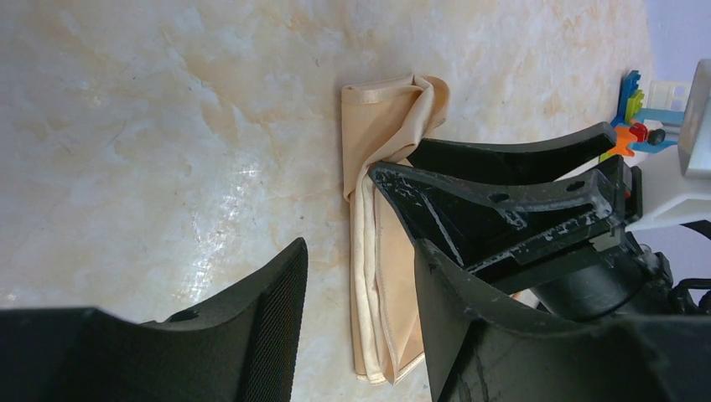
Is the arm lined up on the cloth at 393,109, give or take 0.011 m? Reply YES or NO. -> NO
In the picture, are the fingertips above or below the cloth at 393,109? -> below
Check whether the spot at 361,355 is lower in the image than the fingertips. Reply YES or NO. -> YES
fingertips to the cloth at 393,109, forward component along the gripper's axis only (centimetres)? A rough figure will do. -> 12 cm
